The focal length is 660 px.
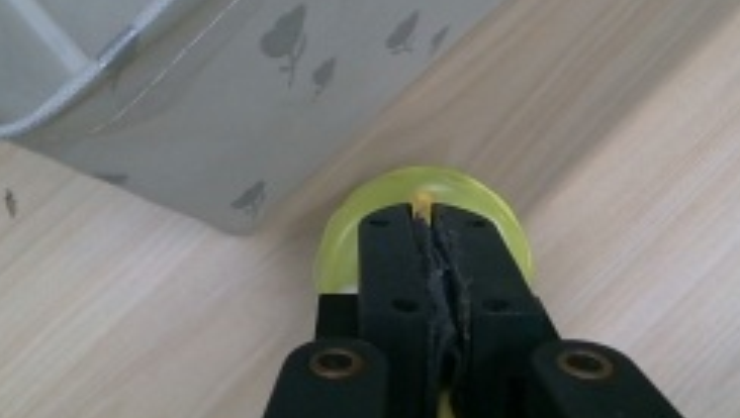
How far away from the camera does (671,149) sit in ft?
1.06

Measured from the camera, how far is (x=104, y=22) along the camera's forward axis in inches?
14.19

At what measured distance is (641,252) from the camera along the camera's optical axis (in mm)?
317

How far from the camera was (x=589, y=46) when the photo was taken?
333mm

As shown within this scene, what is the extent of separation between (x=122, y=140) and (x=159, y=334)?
0.18 m

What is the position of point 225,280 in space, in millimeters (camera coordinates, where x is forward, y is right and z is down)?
(336, -74, 37)

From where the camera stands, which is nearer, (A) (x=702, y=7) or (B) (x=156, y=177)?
(B) (x=156, y=177)

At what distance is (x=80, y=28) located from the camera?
362mm

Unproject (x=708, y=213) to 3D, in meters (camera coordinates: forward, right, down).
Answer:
(0.316, 0.162, 0.002)

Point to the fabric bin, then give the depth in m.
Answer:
(222, 46), 0.178 m

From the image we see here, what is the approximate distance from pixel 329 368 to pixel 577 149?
27.7 centimetres

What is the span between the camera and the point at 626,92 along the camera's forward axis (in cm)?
32.8

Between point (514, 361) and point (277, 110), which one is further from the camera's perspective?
point (277, 110)

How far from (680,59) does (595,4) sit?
0.05m

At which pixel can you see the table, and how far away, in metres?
[692,168], 0.320 metres

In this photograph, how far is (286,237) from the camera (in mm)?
336

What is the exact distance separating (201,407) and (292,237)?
3.81 inches

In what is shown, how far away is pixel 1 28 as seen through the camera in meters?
0.28

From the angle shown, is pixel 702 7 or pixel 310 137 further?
pixel 702 7
